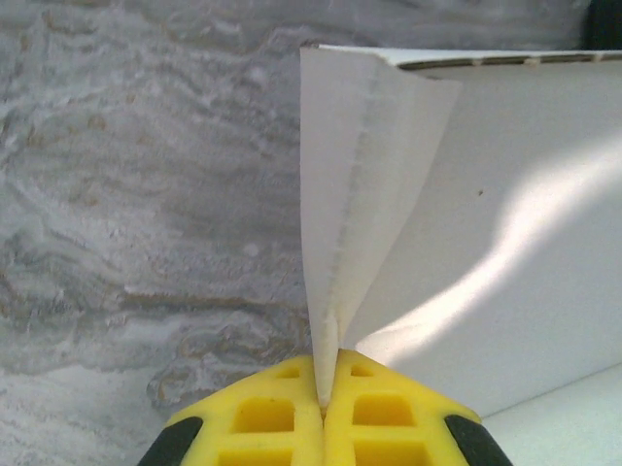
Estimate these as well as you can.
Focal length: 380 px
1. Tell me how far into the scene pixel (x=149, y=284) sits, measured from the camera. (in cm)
I'd say 25.2 cm.
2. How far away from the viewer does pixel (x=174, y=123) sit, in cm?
Looks like 31.0 cm.
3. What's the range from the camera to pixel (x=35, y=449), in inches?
Roughly 8.1 in from the viewpoint.
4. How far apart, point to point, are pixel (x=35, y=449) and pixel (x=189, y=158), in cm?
They're about 20.6 cm apart.
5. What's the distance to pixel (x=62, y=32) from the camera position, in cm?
It's roughly 34.1 cm from the lens.
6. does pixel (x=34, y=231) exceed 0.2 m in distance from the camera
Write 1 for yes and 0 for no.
1
